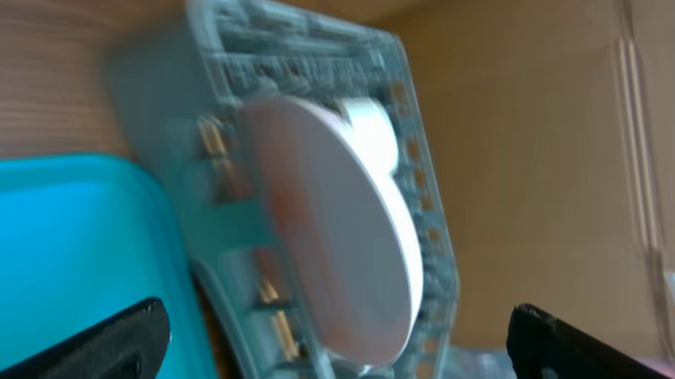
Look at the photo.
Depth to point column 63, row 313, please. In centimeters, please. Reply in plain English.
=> Measured from the camera, point column 63, row 313 is 20.8 cm away.
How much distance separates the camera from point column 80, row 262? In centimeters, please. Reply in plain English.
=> Point column 80, row 262 is at a depth of 22.1 cm.
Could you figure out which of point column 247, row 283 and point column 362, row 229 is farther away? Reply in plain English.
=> Between point column 362, row 229 and point column 247, row 283, the one that lies farther from the camera is point column 247, row 283.
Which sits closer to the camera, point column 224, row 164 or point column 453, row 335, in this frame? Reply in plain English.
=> For point column 224, row 164 versus point column 453, row 335, closer to the camera is point column 224, row 164.
